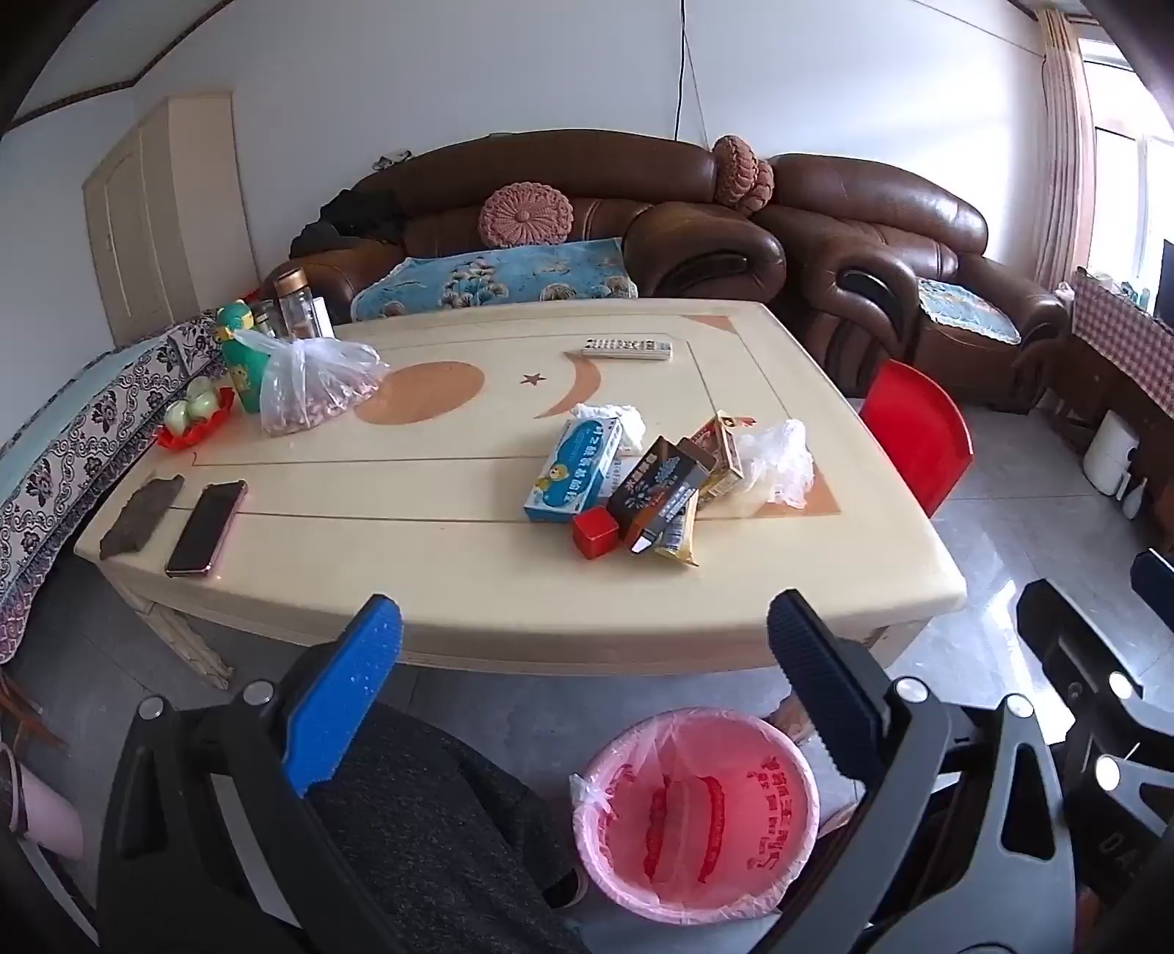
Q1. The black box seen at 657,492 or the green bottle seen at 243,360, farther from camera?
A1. The green bottle, by depth.

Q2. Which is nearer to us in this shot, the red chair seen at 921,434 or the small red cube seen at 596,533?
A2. It looks like the small red cube is nearer.

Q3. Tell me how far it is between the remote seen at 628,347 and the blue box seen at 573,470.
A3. Estimated: 33.3 centimeters.

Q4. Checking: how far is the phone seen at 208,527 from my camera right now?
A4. It's about 39.9 centimeters away.

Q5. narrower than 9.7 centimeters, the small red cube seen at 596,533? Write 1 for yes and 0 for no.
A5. 1

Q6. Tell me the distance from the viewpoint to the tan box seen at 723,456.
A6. About 39.9 centimeters.

